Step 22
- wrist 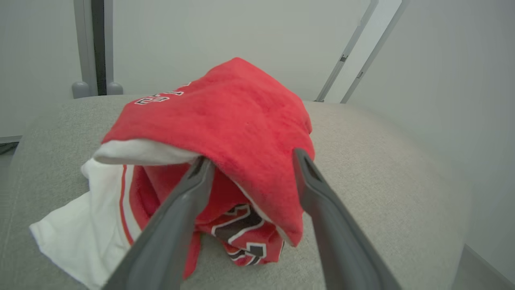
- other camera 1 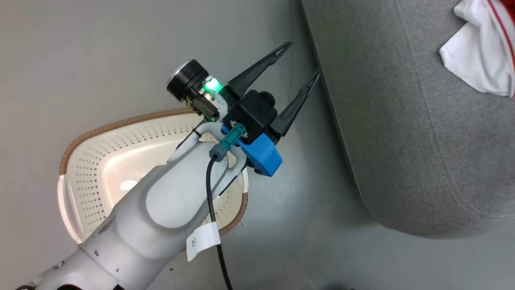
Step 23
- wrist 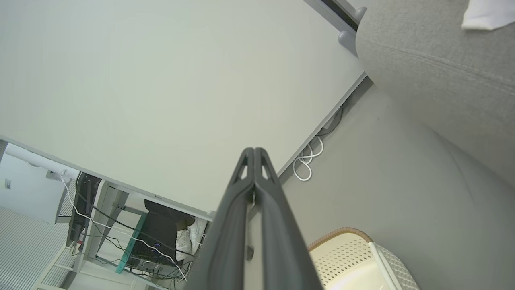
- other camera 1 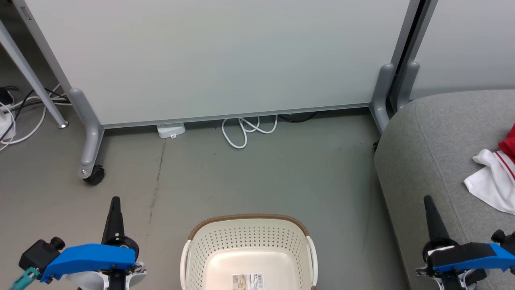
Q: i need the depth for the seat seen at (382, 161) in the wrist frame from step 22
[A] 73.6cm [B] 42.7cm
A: [B] 42.7cm
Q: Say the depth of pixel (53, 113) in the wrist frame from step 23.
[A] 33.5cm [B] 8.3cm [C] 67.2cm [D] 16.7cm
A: [C] 67.2cm
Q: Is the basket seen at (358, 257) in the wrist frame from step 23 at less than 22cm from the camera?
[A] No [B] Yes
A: [A] No
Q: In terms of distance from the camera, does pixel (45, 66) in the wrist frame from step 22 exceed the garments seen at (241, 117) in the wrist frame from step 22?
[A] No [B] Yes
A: [B] Yes
